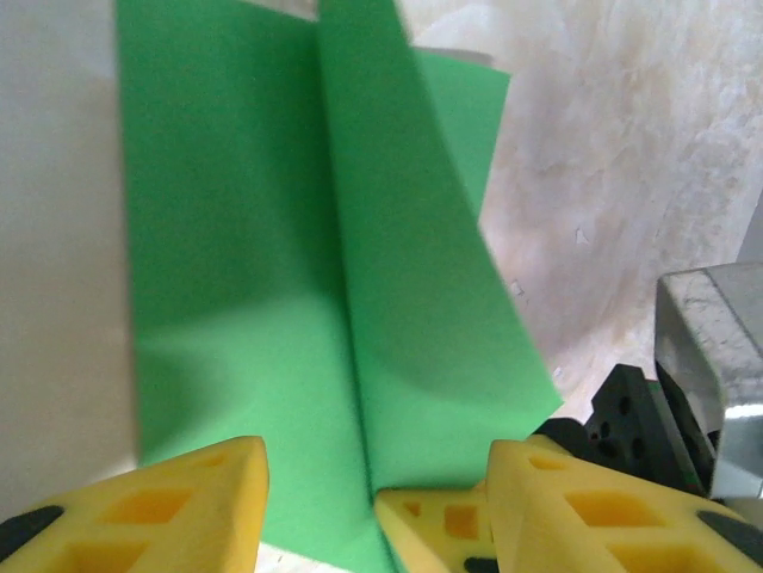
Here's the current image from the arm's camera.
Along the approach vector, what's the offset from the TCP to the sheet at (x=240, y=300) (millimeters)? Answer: 20 mm.
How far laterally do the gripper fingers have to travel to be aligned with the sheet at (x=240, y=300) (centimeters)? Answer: Left 3.0 cm.
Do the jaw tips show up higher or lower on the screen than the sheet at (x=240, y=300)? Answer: Lower.
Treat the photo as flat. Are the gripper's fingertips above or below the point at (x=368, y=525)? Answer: Above.
